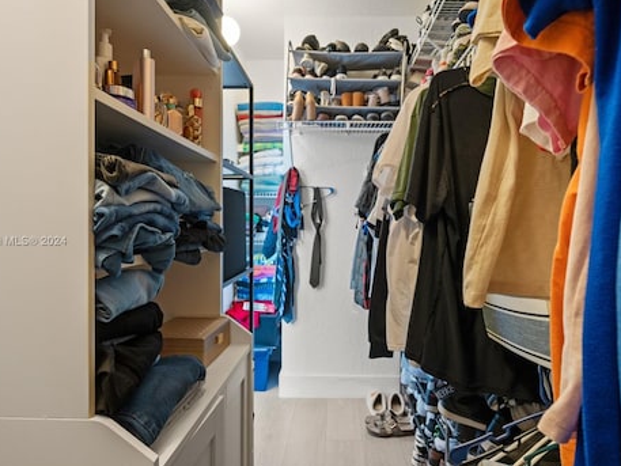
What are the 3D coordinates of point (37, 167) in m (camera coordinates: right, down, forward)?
(-0.42, -0.10, 0.68)

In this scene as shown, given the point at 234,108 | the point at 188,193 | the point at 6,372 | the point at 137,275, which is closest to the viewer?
the point at 6,372

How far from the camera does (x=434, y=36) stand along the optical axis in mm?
2234

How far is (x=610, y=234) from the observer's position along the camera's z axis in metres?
0.37

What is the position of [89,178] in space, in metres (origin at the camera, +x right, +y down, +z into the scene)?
(-0.34, -0.08, 0.69)

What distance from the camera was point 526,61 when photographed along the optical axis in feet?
1.70

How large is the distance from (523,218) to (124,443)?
825mm

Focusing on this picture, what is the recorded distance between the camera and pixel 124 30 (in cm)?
109

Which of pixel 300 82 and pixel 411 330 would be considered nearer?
pixel 411 330

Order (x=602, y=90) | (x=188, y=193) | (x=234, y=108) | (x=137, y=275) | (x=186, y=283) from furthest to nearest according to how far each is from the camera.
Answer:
(x=234, y=108), (x=186, y=283), (x=188, y=193), (x=137, y=275), (x=602, y=90)

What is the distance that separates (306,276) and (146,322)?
2111 millimetres

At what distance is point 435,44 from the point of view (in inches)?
88.1

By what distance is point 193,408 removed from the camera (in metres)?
0.97

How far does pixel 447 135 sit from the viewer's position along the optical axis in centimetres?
116

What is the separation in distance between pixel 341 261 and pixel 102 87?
2286mm

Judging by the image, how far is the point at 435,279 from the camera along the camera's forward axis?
3.83 feet

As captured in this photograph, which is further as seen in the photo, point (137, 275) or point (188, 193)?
point (188, 193)

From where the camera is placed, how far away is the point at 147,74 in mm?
988

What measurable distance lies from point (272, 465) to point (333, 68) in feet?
7.65

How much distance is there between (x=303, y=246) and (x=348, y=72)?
119 centimetres

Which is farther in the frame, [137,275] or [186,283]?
[186,283]

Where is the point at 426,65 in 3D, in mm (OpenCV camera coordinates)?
(688, -989, 2577)

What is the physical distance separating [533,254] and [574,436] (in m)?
0.45
